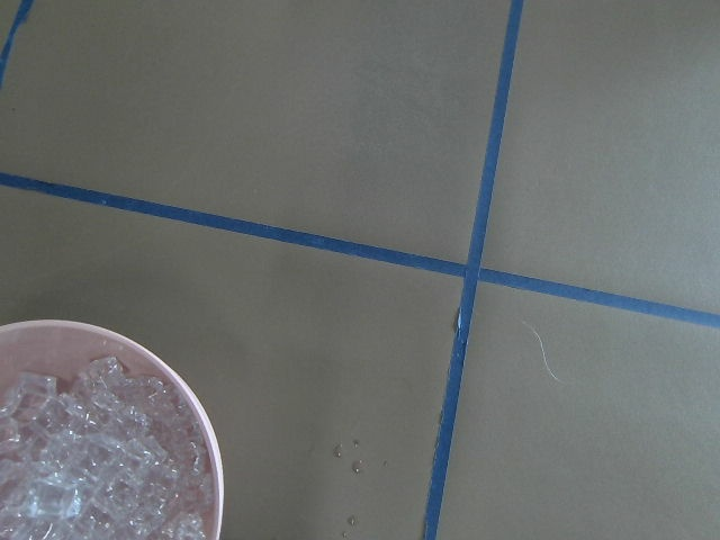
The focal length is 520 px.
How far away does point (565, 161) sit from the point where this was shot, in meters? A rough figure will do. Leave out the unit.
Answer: 0.42
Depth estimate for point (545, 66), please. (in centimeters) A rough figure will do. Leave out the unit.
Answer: 43
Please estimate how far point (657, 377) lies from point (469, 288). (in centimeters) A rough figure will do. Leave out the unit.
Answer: 15
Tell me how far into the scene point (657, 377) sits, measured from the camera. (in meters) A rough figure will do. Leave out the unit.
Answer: 0.39
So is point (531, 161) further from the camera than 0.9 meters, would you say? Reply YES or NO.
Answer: NO.
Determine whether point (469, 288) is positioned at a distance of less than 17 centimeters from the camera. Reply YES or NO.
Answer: NO.
